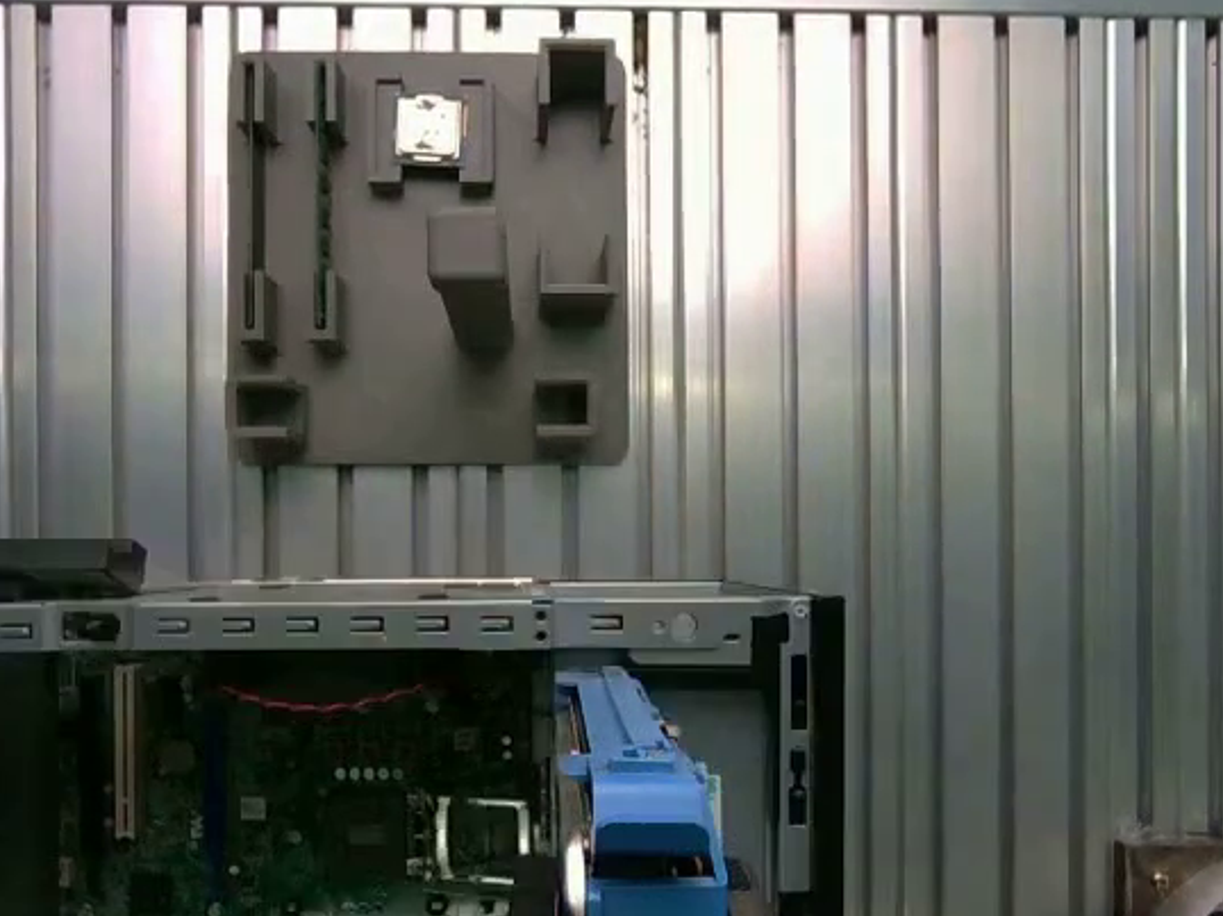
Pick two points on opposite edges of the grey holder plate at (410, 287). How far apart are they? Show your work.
True size ≈ 21.6 cm
Edges: (428, 53), (428, 462)
Size in the image = 462 − 53 = 409 px
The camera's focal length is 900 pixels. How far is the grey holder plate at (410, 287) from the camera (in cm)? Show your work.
Distance = focal length × true size ÷ size in the image = 900 × 21.6 ÷ 409 = 47.5 cm
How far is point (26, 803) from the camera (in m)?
0.426
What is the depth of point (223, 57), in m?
0.478
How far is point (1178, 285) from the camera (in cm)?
49.6
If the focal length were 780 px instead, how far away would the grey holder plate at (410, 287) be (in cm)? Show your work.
Distance = focal length × true size ÷ size in the image = 780 × 21.6 ÷ 409 = 41.2 cm
